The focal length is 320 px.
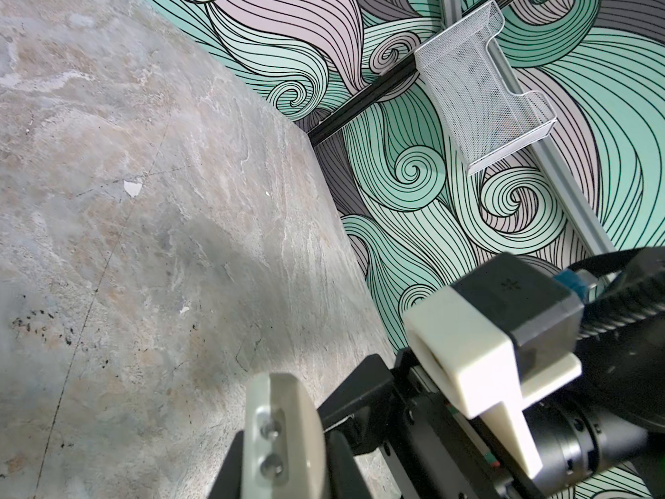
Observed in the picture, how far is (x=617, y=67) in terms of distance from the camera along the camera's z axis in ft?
2.248

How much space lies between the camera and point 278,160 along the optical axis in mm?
602

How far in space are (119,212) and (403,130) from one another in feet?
2.360

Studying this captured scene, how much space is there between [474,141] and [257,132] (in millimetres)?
427

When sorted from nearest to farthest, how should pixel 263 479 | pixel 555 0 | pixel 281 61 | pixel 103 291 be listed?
pixel 263 479 → pixel 103 291 → pixel 281 61 → pixel 555 0

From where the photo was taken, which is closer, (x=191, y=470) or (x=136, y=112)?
(x=191, y=470)

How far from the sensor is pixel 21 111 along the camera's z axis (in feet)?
0.673

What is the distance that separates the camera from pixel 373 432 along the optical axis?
0.574 ft

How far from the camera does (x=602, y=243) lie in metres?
0.647

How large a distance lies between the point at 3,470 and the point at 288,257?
0.366m

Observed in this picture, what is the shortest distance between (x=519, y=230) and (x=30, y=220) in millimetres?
787

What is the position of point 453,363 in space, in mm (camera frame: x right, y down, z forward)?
(36, 33, 104)

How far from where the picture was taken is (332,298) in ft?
1.797

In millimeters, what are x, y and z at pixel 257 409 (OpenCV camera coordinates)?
(-19, 38, 77)

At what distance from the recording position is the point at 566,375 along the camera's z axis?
0.393 feet

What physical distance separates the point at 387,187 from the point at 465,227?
0.198m

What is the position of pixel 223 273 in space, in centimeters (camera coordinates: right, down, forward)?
(-11.8, 2.4, 32.8)

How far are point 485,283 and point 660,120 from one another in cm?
77.0

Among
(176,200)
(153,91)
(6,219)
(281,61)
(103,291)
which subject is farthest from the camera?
(281,61)

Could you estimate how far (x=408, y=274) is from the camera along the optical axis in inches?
31.51

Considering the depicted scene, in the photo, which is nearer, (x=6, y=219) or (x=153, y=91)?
(x=6, y=219)

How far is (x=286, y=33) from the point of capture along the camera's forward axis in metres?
0.617

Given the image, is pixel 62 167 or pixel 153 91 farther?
pixel 153 91
